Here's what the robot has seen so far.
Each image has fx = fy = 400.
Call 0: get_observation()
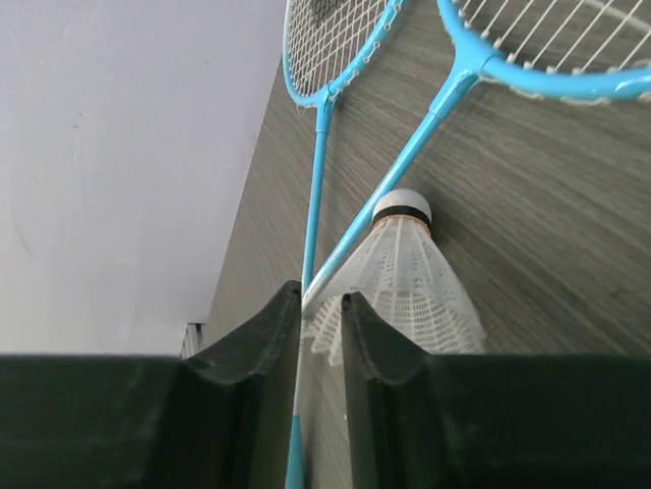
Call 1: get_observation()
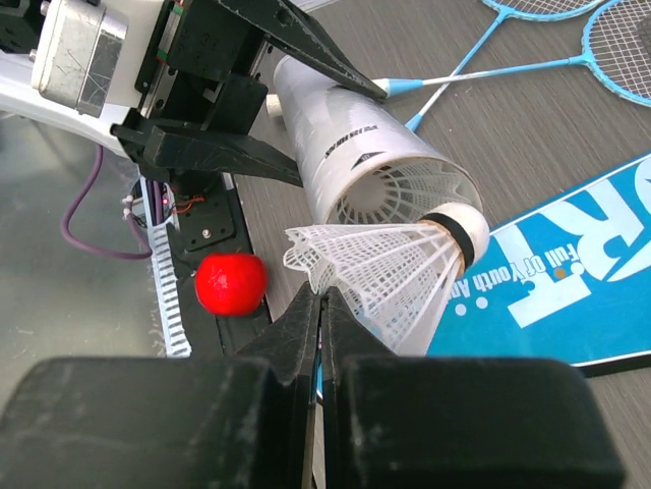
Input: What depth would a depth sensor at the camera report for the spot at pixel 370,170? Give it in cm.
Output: 14.2cm.
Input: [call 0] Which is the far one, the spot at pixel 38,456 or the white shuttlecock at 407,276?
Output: The white shuttlecock at 407,276.
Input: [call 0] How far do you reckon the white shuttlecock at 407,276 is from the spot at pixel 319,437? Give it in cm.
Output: 15.1cm.
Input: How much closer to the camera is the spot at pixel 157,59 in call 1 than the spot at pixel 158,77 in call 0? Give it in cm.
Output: 21.7cm.
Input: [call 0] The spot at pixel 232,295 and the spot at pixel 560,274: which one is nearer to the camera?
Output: The spot at pixel 560,274.
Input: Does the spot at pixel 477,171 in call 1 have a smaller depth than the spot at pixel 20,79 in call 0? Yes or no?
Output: No.
